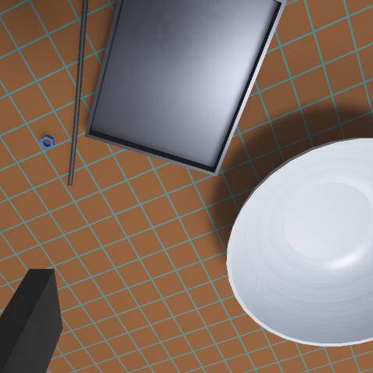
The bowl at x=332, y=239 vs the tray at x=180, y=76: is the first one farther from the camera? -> Yep.
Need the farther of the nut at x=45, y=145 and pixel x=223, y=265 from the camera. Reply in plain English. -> Pixel x=223, y=265 is further away.
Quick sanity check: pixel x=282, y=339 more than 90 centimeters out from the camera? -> Nope.
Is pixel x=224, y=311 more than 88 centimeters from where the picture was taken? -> Nope.
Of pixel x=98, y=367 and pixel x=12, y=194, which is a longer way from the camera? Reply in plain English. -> Pixel x=98, y=367 is deeper.
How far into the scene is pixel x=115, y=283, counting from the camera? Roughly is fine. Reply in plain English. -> Roughly 40 centimeters from the viewpoint.
